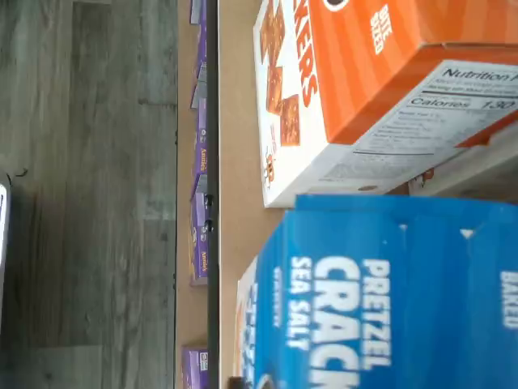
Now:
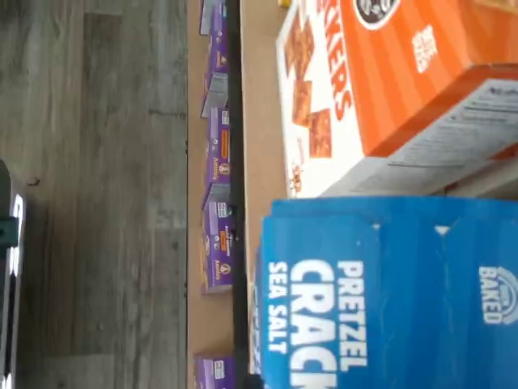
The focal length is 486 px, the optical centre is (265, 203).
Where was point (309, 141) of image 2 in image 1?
[280, 128]
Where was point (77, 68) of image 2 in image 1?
[65, 57]
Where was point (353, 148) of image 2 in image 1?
[318, 135]
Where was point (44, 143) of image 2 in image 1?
[32, 132]
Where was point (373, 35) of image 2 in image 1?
[336, 16]
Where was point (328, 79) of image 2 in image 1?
[296, 64]
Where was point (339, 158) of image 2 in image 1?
[306, 145]
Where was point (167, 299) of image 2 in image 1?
[155, 291]
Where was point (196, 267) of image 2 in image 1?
[184, 259]
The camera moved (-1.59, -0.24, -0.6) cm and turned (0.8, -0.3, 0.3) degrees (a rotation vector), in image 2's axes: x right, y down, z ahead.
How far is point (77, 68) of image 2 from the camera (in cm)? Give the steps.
Match in image 1: (65, 57)
Lens distortion: small
Corrected for the turn = (65, 57) rotated by (-0.8, 0.3, -0.3) degrees = (68, 66)
Shift in x = 68 - 77 = -9 px, too small to triangulate
Estimated depth ≈ 109.8 cm
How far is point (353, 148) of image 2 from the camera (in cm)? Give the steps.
Match in image 1: (318, 135)
Lens distortion: small
Corrected for the turn = (318, 135) rotated by (-0.8, 0.3, -0.3) degrees = (320, 142)
Shift in x = 320 - 353 = -33 px
Pixels from centre = 320 - 265 = 55 px
Depth = (focal length * move right - pixels from centre * move ahead) / shift = (486 * (-1.59) - 55 * (-0.6)) / (-33) = (-772.74 - (-33)) / (-33) = -739.74 / (-33) = 22.4 cm
